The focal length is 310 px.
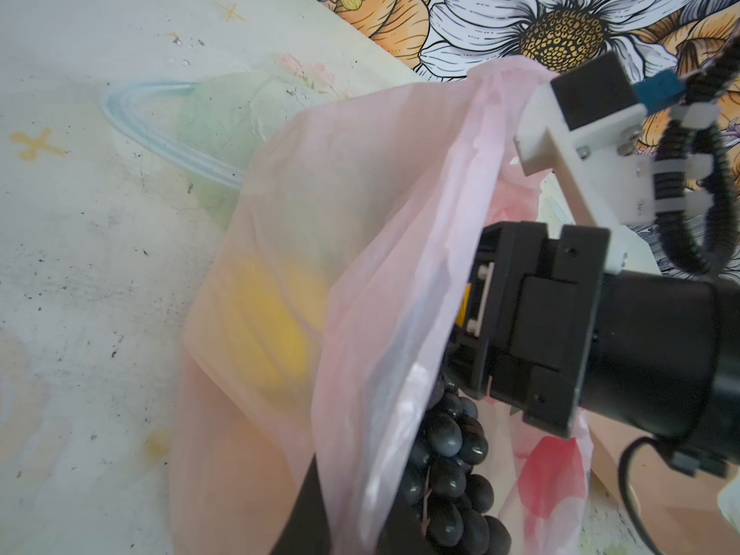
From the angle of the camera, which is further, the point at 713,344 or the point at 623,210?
the point at 623,210

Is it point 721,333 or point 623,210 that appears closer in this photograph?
point 721,333

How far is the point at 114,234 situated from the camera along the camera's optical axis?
6.72 inches

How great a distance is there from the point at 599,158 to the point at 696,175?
1.29 inches

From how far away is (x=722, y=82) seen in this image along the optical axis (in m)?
0.12

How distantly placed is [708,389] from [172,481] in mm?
212

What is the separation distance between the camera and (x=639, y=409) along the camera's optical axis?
11.3cm

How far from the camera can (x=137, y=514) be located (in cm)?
13.9

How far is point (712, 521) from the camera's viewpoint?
1.030ft

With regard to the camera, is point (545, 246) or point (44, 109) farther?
point (44, 109)

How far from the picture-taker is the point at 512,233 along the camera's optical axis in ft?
0.39

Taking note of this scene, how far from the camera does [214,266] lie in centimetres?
19.1

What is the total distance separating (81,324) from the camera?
0.491 feet

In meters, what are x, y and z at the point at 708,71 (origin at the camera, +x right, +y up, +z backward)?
(0.127, 0.073, -0.123)

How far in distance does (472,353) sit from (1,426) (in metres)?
0.20

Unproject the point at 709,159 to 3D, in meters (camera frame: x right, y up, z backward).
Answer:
(0.130, 0.043, -0.126)

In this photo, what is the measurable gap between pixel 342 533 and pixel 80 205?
20.8 cm

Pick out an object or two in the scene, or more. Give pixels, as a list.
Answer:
- yellow fruit (274, 326)
